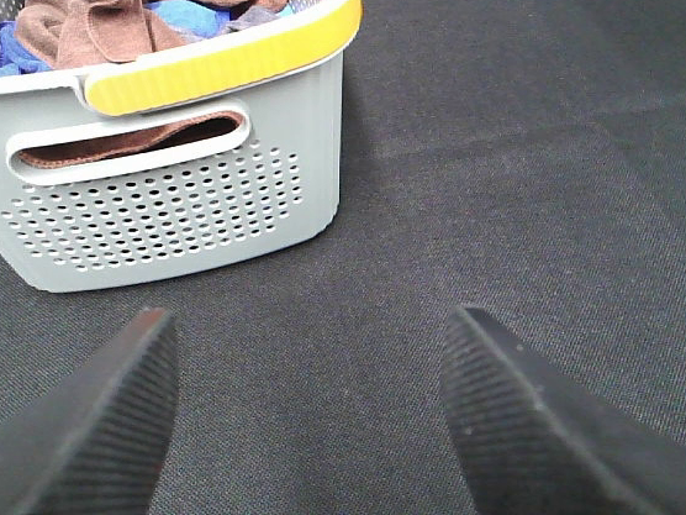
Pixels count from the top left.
Please report the distance between the fingertips and the crumpled reddish-brown towel @ (100, 21). Reply in plain English.
Answer: 37.1 cm from the fingertips.
